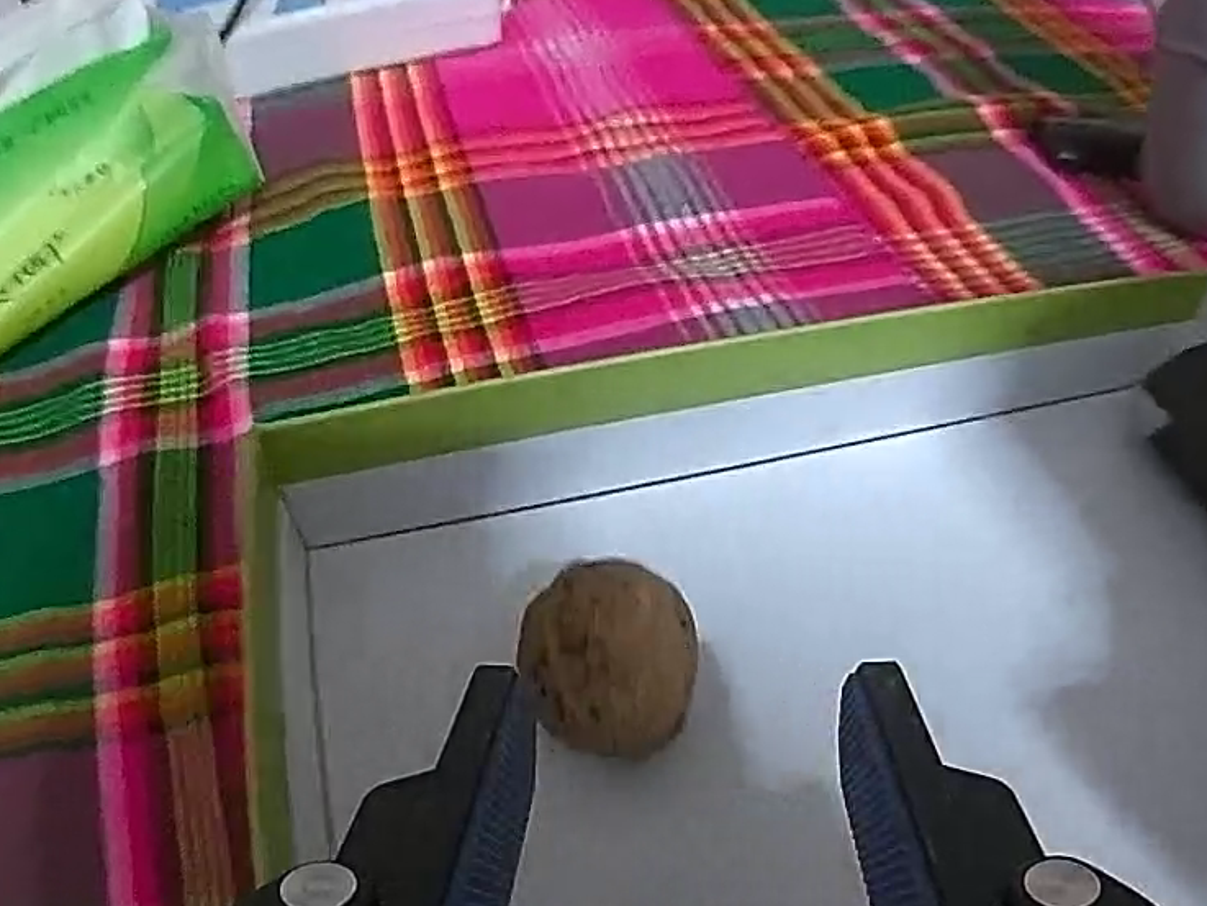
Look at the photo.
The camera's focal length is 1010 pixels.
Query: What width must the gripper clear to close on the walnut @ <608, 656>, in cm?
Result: 2.8 centimetres
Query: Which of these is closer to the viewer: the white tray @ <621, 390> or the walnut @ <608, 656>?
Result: The walnut
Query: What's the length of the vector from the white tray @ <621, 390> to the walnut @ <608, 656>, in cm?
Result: 5.2 centimetres
